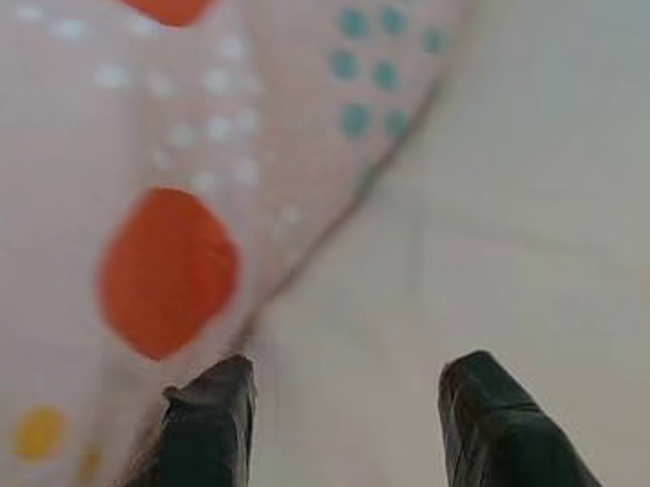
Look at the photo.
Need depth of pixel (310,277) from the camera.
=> Roughly 28.0 centimeters.
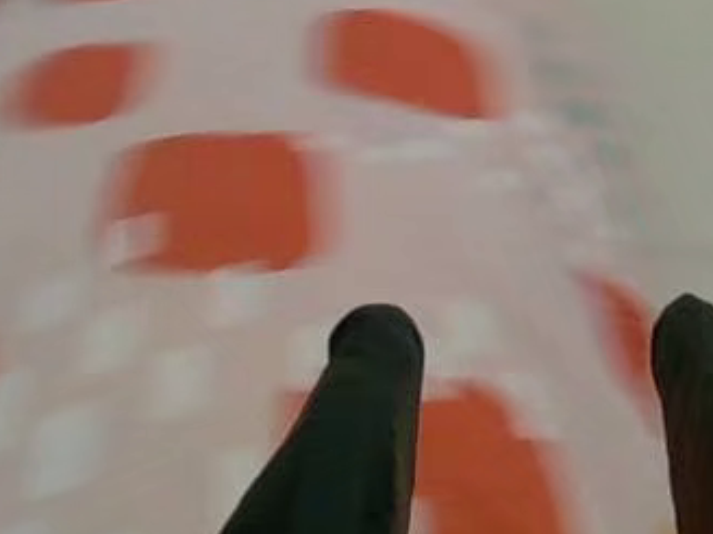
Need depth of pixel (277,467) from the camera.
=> Roughly 7.6 centimeters.
